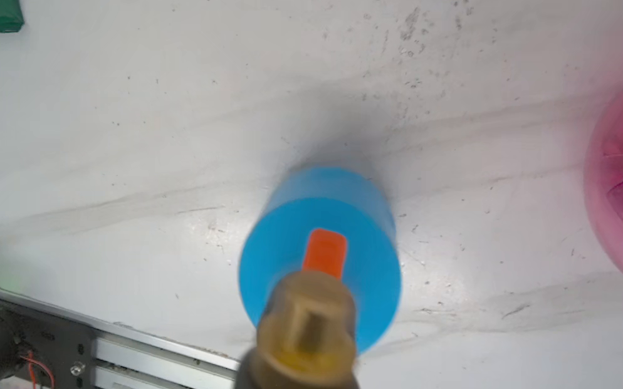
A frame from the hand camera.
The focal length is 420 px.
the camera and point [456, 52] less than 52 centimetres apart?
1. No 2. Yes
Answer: 2
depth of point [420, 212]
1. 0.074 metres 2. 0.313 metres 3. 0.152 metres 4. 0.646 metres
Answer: 2
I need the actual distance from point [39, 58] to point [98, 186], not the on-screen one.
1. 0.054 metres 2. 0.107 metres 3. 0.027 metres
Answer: 2
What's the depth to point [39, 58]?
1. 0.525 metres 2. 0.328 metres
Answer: 2
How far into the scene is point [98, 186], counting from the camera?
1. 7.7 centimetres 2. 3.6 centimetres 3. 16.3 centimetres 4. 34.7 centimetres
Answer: 4
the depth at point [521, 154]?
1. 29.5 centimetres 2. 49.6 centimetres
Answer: 1
